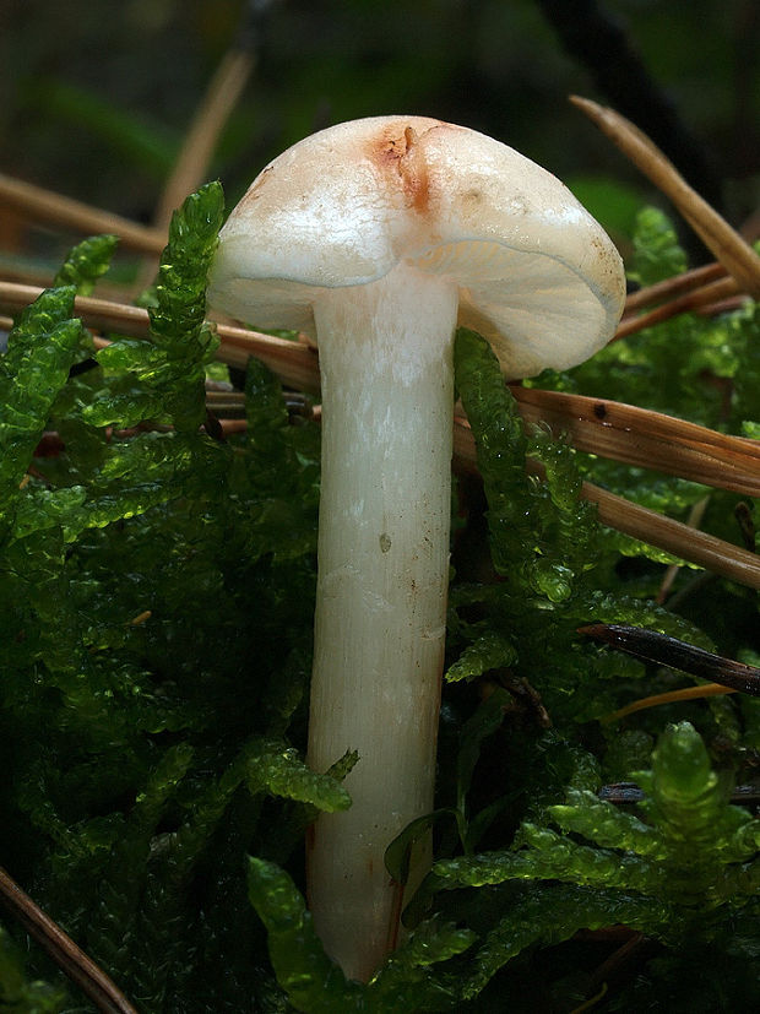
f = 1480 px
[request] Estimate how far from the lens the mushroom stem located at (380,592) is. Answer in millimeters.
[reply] around 104 millimeters
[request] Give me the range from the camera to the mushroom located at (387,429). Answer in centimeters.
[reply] around 10.4 centimeters
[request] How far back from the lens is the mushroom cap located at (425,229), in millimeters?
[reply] around 97 millimeters
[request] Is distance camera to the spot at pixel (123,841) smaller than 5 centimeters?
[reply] no
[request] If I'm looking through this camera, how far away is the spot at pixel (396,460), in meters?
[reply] around 0.105 meters
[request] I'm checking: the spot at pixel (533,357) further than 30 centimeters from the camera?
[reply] no
